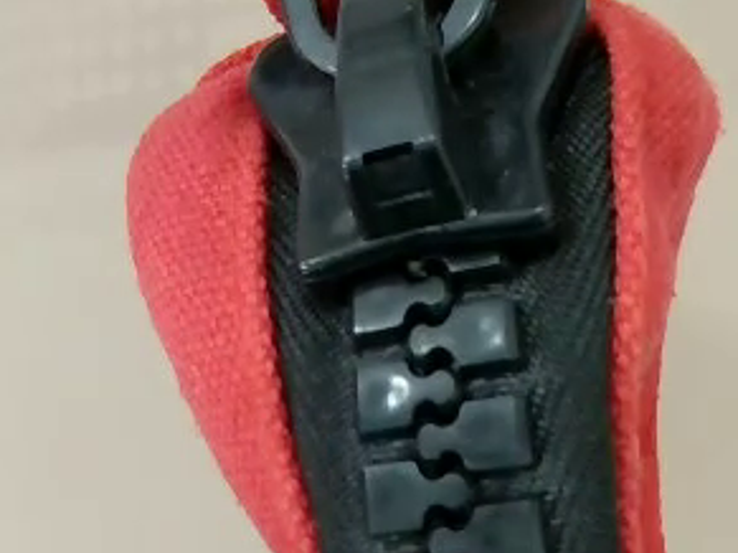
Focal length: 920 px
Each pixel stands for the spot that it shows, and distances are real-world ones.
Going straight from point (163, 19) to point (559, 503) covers 303 millimeters.
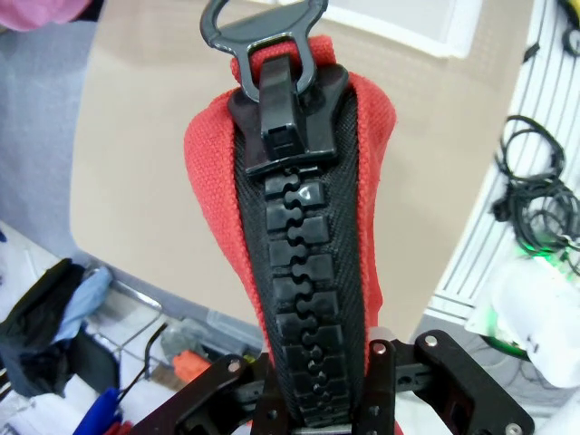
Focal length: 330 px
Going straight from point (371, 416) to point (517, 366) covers 1950 millimeters.
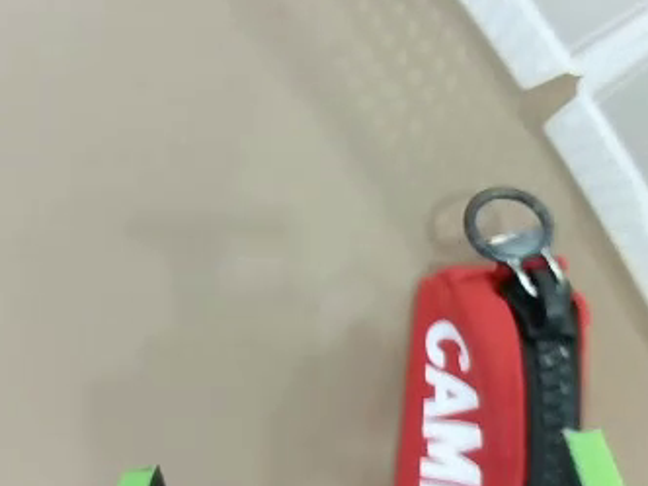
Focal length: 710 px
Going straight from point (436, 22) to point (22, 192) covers 241 millimeters.
